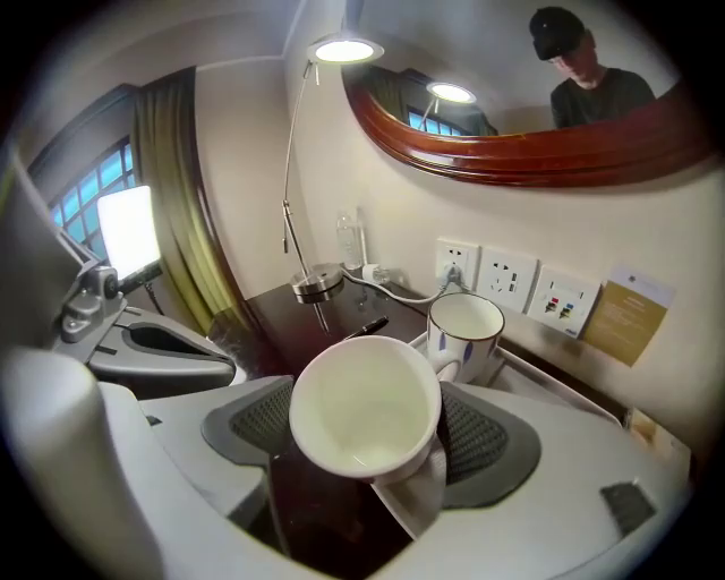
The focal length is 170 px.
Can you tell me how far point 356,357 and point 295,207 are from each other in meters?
1.17

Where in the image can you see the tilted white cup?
(366, 407)

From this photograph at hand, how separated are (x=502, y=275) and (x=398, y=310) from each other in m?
0.21

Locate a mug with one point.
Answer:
(467, 330)

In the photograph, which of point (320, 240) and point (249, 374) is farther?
point (320, 240)

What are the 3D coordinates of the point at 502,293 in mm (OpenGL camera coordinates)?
(226, 0, -237)

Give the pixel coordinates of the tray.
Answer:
(530, 381)

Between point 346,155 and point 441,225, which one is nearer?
point 441,225

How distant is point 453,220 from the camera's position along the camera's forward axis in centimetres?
27.8

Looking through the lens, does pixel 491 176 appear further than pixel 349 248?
No

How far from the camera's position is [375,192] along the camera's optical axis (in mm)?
433

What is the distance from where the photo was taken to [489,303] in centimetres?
16.3

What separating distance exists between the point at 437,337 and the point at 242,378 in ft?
1.09

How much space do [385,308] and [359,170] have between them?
42.0 centimetres

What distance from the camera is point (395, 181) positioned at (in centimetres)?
35.7

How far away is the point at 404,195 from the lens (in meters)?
0.35

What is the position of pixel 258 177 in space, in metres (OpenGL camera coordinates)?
(-0.645, 0.706, -0.815)

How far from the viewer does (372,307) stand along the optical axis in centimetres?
39.5

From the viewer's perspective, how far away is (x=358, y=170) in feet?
1.50

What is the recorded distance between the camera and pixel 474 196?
0.744 feet
